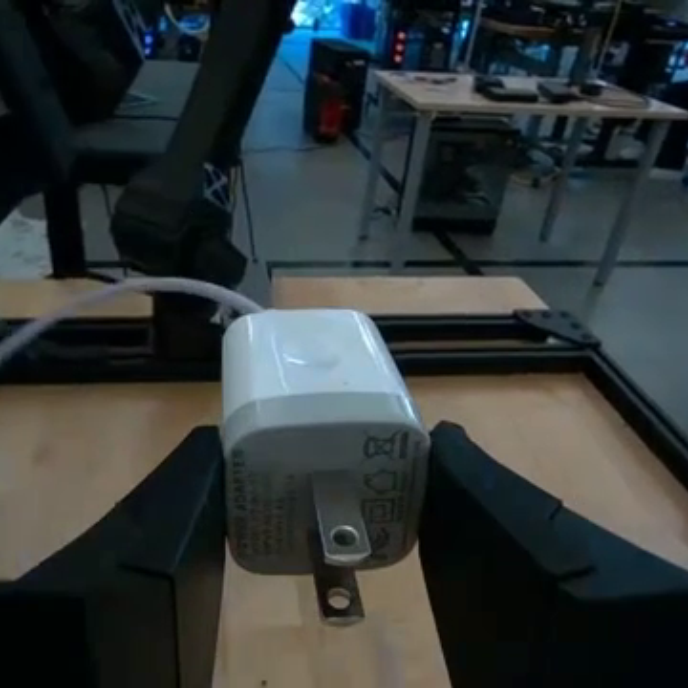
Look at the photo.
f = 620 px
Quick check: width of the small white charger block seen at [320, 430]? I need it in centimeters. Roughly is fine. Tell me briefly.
The true width of the small white charger block seen at [320, 430] is 3 centimeters.
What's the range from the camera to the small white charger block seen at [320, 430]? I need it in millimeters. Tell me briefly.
From the lens, the small white charger block seen at [320, 430] is about 90 millimeters away.
